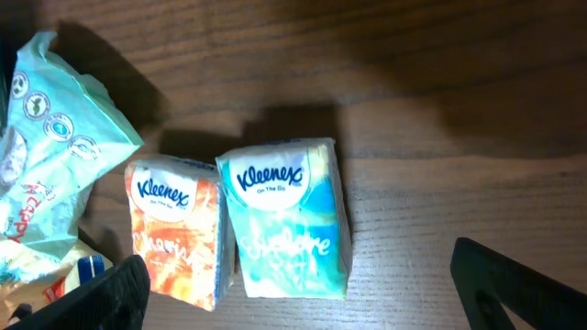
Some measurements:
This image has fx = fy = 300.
[request] How far should you strafe to line up with the orange Kleenex pack at x=174, y=228? (Unit: meters) Format: JSON Count right as positive.
[reply] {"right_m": -0.057}
[request] how far do the fingers have to go forward to get to the teal Kleenex pack at x=289, y=220
(Unit: meters) Format: JSON
[reply] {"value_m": 0.035}
[request] Would the hand remain short of the orange Kleenex pack at x=174, y=228 following a 0.022 m forward move along its axis? Format: JSON
[reply] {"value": true}
